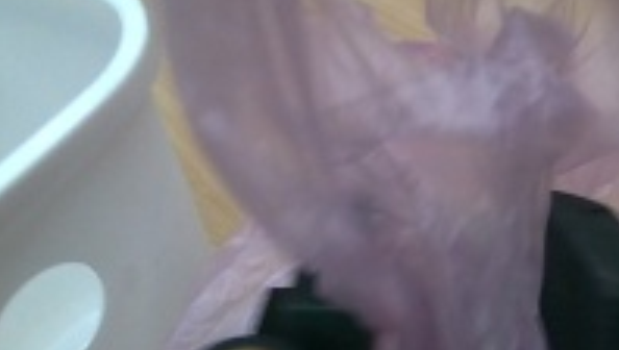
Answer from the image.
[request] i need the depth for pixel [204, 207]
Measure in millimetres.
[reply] 332
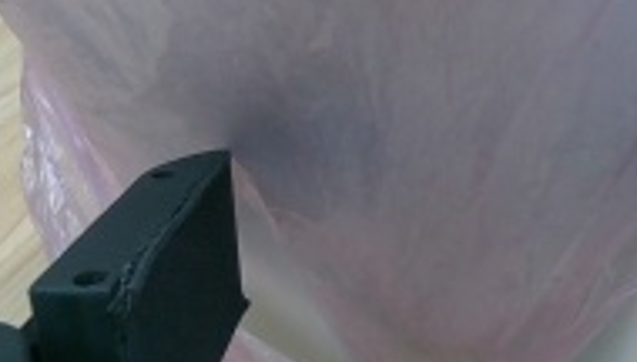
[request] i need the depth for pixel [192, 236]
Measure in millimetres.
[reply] 90
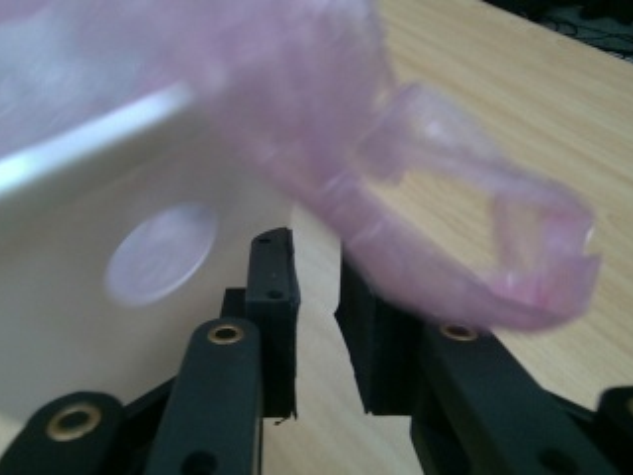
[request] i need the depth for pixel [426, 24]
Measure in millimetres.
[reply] 416
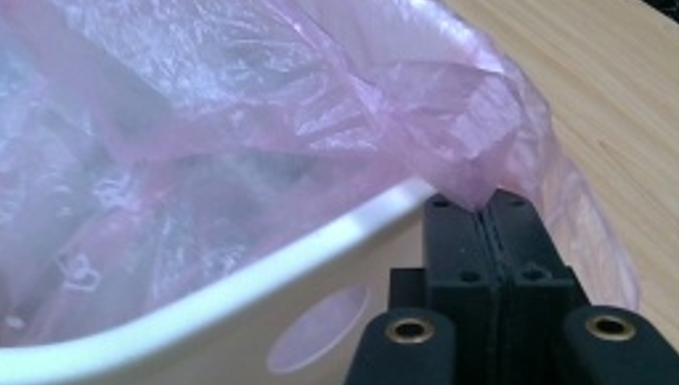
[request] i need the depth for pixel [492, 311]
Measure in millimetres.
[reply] 76
